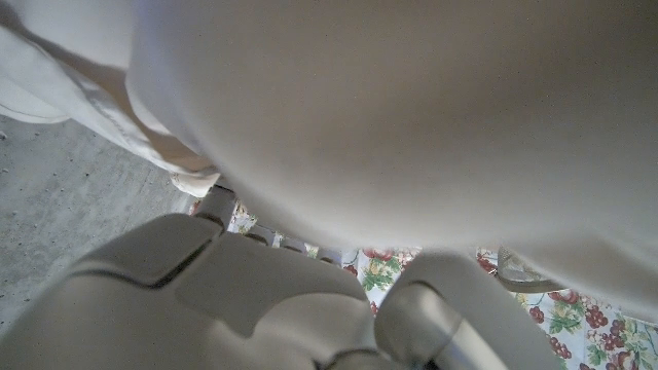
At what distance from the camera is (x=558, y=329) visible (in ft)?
2.185

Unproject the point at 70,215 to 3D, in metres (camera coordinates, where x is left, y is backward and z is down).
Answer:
(0.388, -0.350, 0.035)

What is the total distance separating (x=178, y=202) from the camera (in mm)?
606

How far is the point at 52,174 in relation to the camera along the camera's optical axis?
313 mm

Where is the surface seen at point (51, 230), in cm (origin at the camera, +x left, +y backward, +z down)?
(39.6, -33.3, 5.4)

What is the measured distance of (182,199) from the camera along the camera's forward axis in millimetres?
625

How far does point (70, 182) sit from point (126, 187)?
0.098m

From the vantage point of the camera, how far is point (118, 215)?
1.429 ft

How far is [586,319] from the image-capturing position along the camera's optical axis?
67.7 cm

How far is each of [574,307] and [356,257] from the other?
0.667 meters

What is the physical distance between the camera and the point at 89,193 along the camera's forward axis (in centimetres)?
36.9

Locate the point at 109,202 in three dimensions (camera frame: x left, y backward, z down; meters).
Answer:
(0.385, -0.409, 0.021)

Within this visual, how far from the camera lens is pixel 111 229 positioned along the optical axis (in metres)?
0.430

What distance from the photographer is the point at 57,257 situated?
34.9 cm
